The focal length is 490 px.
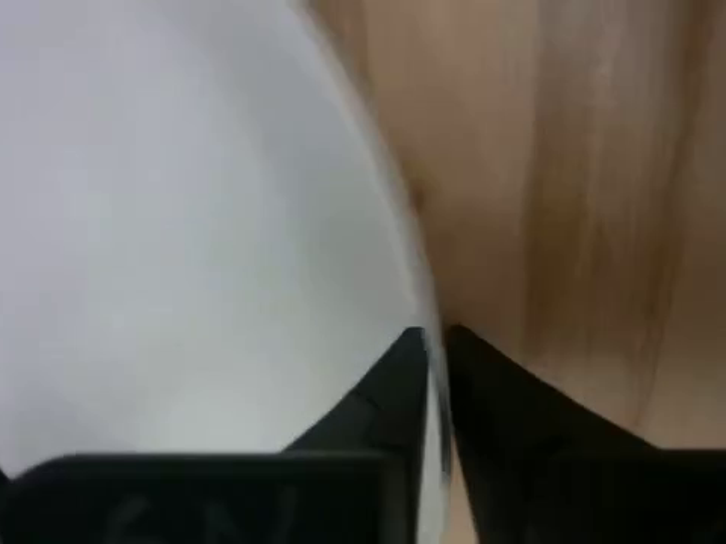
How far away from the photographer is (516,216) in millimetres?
89

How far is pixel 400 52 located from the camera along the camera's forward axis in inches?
3.44

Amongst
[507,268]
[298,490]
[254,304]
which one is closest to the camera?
[298,490]

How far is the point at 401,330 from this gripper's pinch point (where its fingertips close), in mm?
11

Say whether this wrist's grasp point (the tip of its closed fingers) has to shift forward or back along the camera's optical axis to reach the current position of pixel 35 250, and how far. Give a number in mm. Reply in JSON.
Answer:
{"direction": "forward", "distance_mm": 53}

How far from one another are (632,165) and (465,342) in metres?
0.04

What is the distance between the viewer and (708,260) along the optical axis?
7.5 centimetres

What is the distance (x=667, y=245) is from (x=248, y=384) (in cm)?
10.9

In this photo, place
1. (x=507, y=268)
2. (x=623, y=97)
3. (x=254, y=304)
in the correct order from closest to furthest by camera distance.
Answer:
(x=623, y=97) → (x=507, y=268) → (x=254, y=304)

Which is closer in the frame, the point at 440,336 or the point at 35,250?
the point at 440,336

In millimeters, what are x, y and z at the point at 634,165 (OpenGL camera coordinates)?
(43, 17, -75)

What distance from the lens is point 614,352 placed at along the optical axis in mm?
89

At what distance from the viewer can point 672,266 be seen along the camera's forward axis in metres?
0.08

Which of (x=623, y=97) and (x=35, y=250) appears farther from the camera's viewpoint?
(x=35, y=250)

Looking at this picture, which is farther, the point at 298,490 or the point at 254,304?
the point at 254,304

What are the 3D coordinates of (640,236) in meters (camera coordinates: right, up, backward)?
(0.046, 0.006, -0.079)

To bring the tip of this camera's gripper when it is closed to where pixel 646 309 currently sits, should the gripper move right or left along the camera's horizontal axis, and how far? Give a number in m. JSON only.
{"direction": "right", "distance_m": 0.031}

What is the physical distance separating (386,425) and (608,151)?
0.06 metres

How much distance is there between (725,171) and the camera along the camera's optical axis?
0.07 meters

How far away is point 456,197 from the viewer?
93 millimetres

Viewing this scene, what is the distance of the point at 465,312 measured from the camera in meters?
0.10

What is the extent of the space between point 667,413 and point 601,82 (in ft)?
0.20

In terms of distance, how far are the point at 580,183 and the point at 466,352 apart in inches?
1.40

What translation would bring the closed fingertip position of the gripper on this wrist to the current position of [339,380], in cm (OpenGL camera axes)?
(-2.4, -1.0, -1.7)

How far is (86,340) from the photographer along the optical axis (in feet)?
0.54

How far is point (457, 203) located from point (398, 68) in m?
0.03

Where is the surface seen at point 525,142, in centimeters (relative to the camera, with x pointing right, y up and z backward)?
(2.8, 2.2, -8.2)
